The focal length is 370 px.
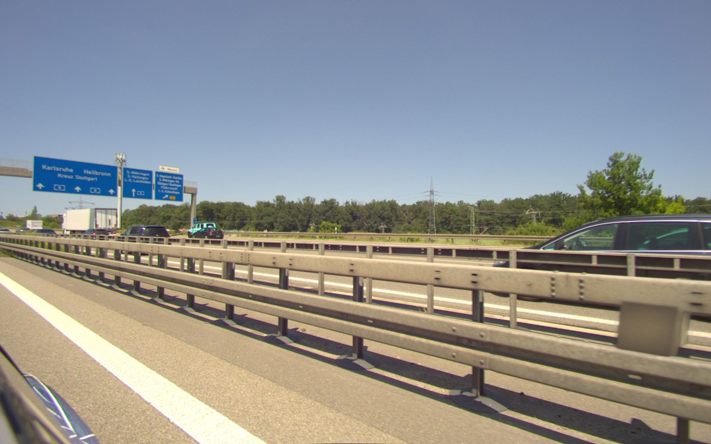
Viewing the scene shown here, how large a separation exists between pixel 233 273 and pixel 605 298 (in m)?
12.0

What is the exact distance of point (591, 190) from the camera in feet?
93.1

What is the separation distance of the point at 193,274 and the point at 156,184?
4871 cm

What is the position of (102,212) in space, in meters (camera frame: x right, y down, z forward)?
(-31.93, -1.05, 47.70)

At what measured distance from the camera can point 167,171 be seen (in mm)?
56077

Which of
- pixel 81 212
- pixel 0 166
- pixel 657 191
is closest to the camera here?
pixel 657 191

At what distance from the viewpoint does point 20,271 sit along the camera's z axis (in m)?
13.4

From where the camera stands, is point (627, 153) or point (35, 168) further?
point (35, 168)

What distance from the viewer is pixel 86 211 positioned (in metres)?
51.4

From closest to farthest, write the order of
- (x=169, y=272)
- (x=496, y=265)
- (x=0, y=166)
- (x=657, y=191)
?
(x=496, y=265), (x=169, y=272), (x=657, y=191), (x=0, y=166)

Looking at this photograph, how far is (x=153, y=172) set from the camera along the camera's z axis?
54.2 metres

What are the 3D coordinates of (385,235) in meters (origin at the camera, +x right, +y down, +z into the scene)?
(3.15, 1.28, 32.71)

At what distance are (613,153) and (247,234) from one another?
38.0m

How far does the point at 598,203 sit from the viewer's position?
26.2m

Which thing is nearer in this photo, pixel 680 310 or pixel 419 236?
pixel 680 310

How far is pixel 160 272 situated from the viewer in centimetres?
1293

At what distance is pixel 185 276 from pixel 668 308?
39.7ft

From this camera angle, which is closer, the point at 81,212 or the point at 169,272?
the point at 169,272

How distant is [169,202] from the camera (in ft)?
184

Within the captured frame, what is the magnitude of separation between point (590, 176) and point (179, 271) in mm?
28390

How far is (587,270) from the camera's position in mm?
2553

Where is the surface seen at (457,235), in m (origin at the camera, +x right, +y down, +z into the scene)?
(8.18, 1.11, 28.07)

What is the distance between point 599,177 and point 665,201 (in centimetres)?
411
